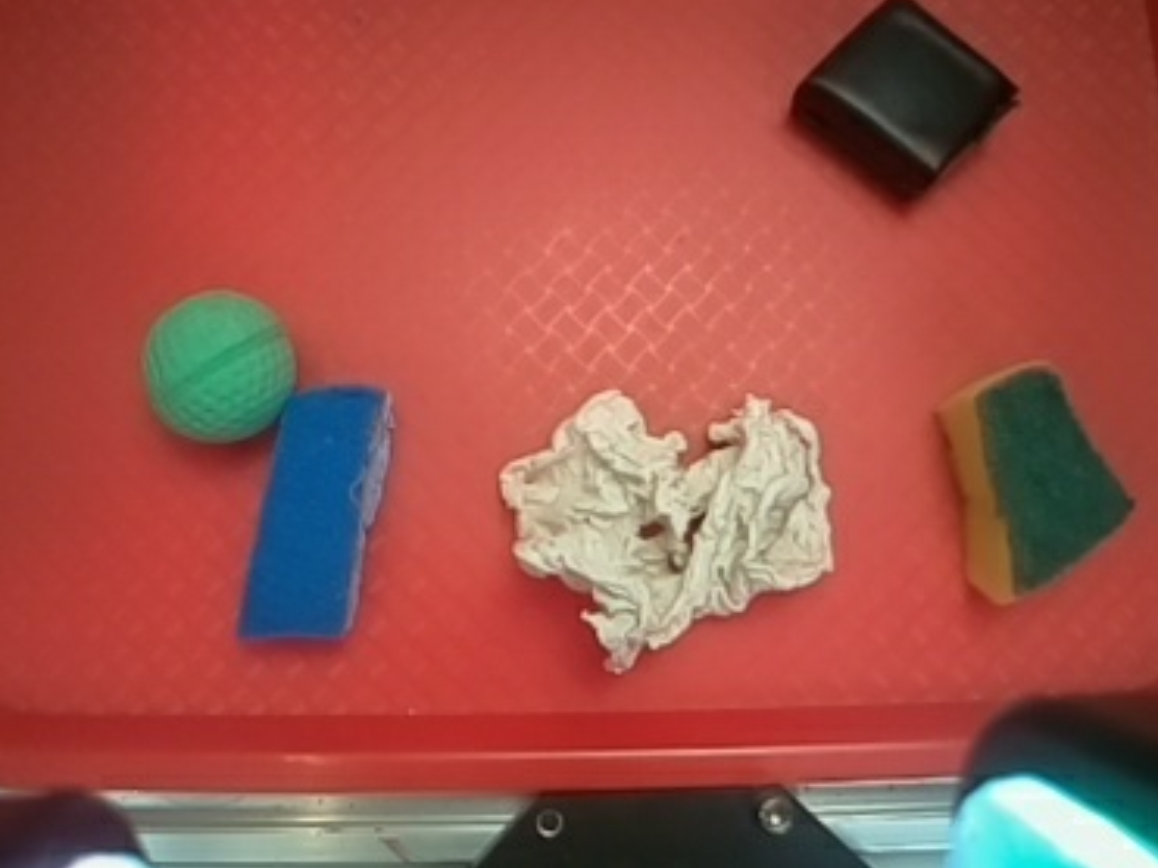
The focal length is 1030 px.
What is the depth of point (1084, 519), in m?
0.28
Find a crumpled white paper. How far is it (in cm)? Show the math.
Position in the image: (669, 519)
Opposite edges: (527, 570), (817, 437)
Size in the image = √((817 - 527)² + (570 - 437)²) = 319 px
Actual size ≈ 8.7 cm
Depth = focal length × actual size / size in the image = 1030 × 8.7 / 319 = 28.1 cm
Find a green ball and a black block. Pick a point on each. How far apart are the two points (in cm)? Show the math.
Green ball: pixel (216, 363), depth ≈ 25.8 cm
Black block: pixel (903, 92), depth ≈ 28.5 cm
Offset across the image ≈ 19.8 cm
Depth offset = 28.5 - 25.8 = 2.7 cm
Straight-line distance = √(offset across the image² + depth offset²) = √(19.8² + 2.7²) = 20.0 cm
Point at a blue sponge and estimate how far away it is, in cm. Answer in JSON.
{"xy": [313, 510], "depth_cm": 27.3}
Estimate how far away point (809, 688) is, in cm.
28.7
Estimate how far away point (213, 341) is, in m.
0.26
